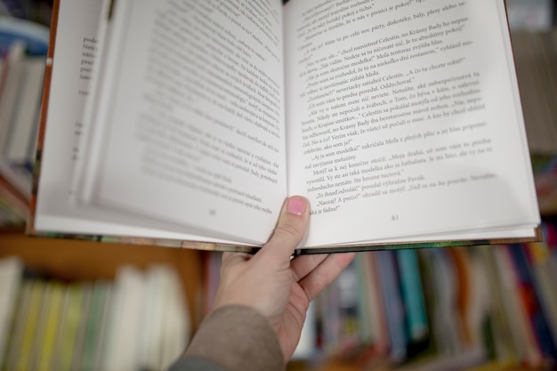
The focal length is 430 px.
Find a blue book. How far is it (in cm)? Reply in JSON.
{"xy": [392, 303], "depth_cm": 55.7}
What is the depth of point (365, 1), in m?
0.41
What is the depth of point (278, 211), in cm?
39.9
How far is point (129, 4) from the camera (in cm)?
32.1
